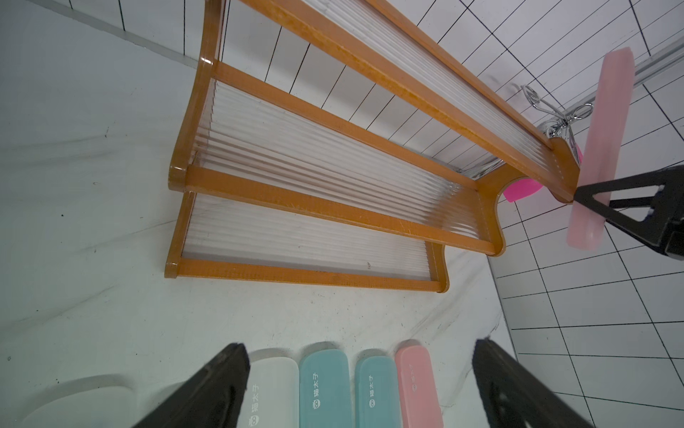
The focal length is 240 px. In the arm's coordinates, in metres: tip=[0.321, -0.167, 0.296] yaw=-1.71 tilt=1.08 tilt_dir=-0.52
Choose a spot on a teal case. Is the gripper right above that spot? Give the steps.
Teal case: at (324, 367)
Going straight down, the gripper lands at: (225, 352)
Offset right in the picture: about 0.134 m
Offset up in the picture: about -0.019 m
Picture right, in the arm's axes = (cos(yaw), sin(yaw)) = (cos(-1.71), sin(-1.71)) = (-0.139, -0.990)
Picture up, in the arm's axes = (-sin(yaw), cos(yaw)) = (0.990, -0.139)
Move = offset right * picture right + offset up * picture up = 0.134 * (-0.139, -0.990) + (-0.019) * (0.990, -0.139) = (-0.037, -0.130) m
New position = tip + move = (0.321, -0.167) + (-0.037, -0.130) = (0.284, -0.297) m
Distance to move = sqrt((-0.037)^2 + (-0.130)^2) = 0.135 m
Lined up (within 0.02 m)? 0.135 >= 0.02, so no
